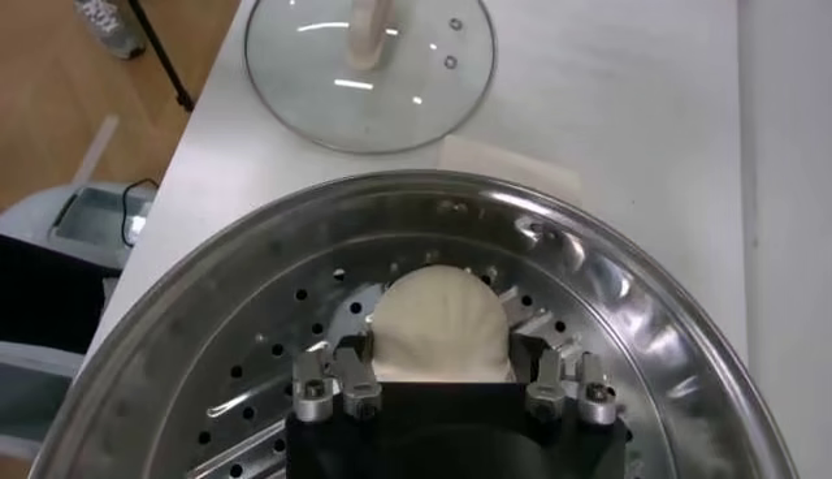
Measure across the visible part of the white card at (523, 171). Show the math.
Real span ≈ 15.1 cm
Opposite edges: (441, 149), (580, 187)
Span in pixels = √((580 - 441)² + (187 - 149)²) = 144 px
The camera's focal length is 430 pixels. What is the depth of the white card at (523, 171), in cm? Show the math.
Distance from the camera = focal length × real span / span in pixels = 430 × 15.1 / 144 = 45.1 cm
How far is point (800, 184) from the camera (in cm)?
44.9
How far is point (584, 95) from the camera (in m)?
0.48
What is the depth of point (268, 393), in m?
0.24
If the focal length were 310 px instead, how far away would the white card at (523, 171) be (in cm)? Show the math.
Distance from the camera = focal length × real span / span in pixels = 310 × 15.1 / 144 = 32.5 cm
